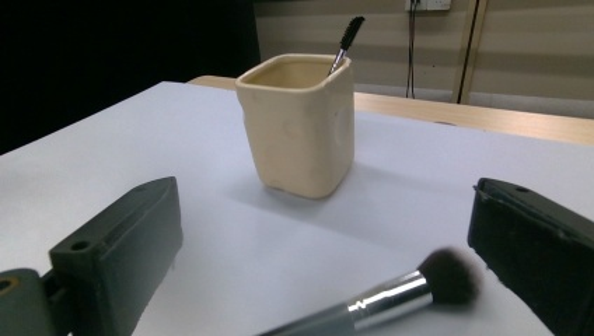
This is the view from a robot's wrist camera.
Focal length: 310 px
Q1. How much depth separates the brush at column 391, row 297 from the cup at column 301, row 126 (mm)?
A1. 48 millimeters.

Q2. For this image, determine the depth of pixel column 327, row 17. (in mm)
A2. 1420 millimeters.

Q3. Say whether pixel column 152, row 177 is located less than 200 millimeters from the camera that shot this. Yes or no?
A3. No.

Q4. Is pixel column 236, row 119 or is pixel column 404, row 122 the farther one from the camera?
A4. Pixel column 236, row 119.

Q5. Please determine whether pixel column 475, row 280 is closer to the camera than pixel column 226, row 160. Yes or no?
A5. Yes.

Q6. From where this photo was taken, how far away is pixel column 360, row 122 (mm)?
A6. 383 millimeters.

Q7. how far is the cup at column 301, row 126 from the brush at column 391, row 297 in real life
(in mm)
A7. 130 millimeters.

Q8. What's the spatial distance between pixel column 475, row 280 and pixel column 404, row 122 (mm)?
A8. 230 millimeters.

